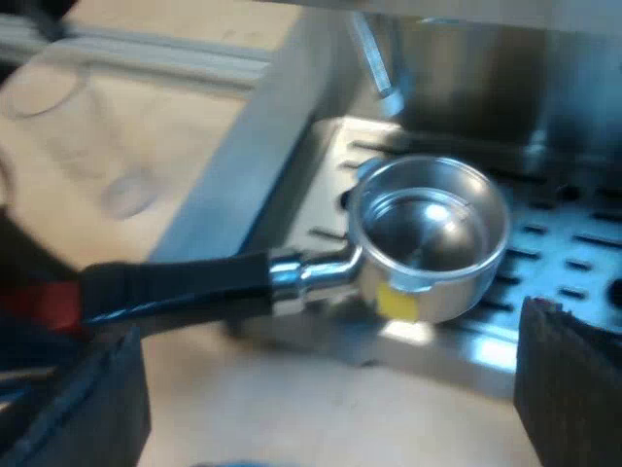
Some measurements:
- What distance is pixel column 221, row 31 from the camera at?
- ~0.543 meters
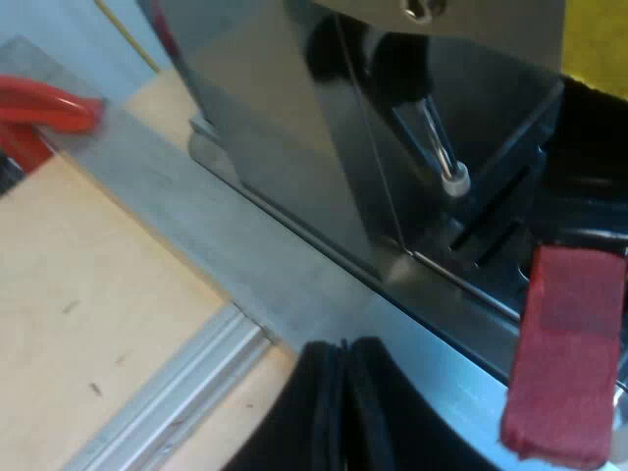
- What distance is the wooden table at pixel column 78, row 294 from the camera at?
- ~0.422 meters
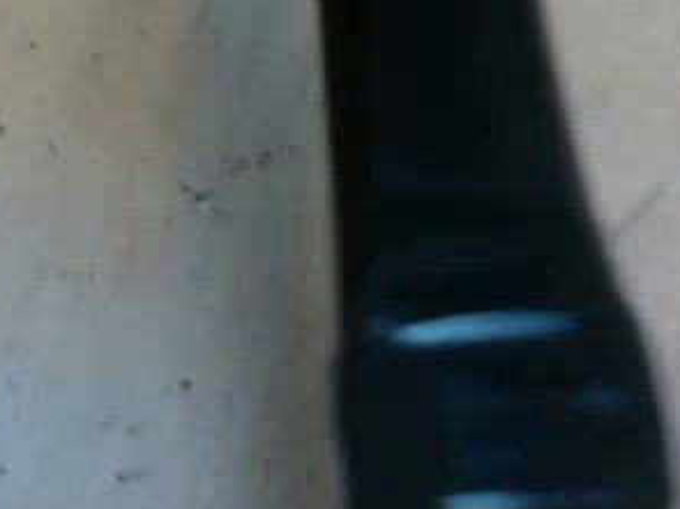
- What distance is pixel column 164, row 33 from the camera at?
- ~0.276 meters
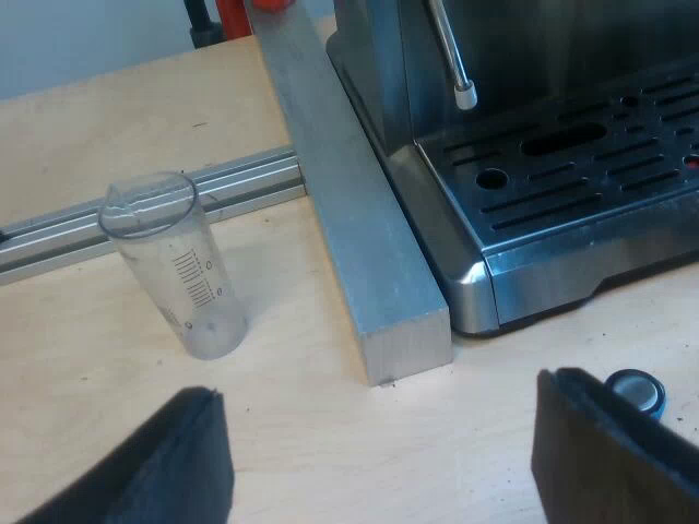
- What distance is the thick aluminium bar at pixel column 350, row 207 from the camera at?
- ~0.420 meters
